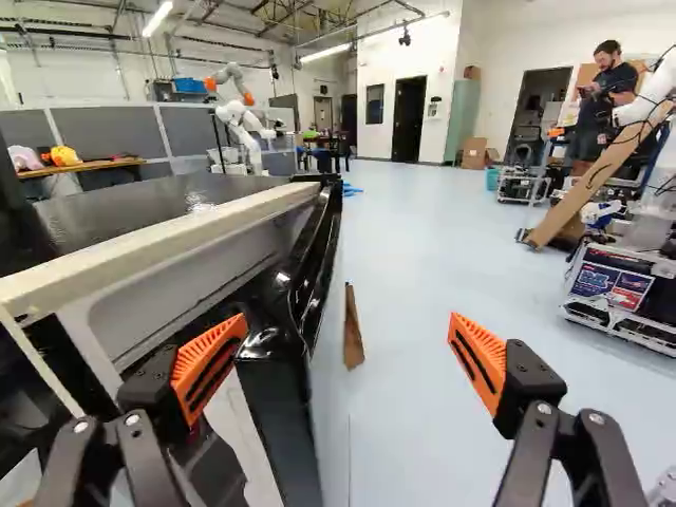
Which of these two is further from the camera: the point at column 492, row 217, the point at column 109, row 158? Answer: the point at column 492, row 217
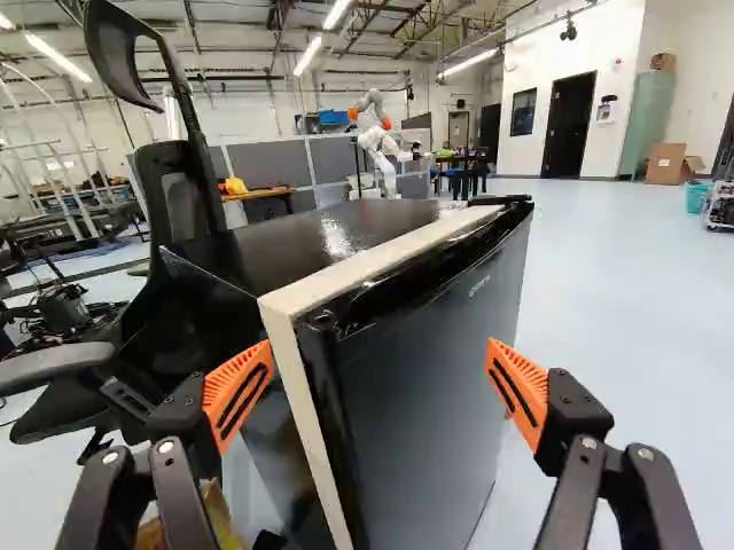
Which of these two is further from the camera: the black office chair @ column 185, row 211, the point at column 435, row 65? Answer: the point at column 435, row 65
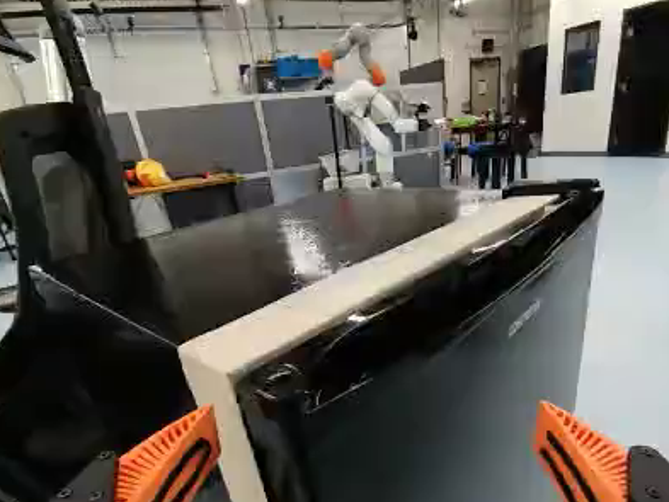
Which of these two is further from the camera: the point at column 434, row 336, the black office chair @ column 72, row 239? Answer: the black office chair @ column 72, row 239
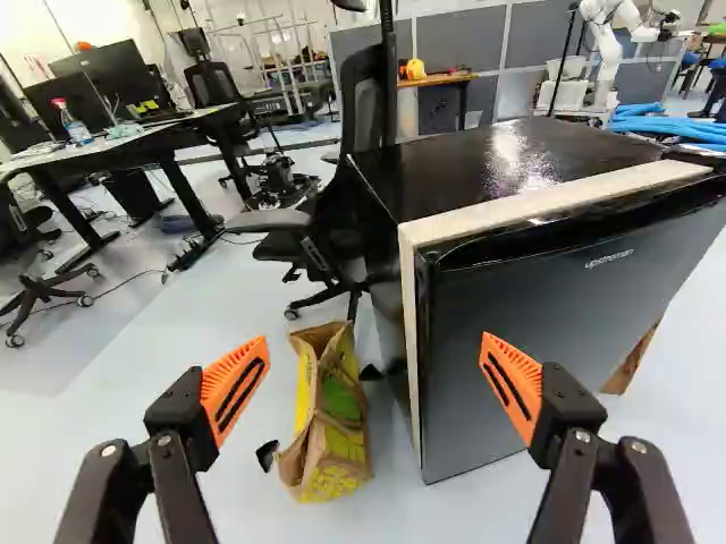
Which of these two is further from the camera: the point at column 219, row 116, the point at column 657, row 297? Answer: the point at column 219, row 116
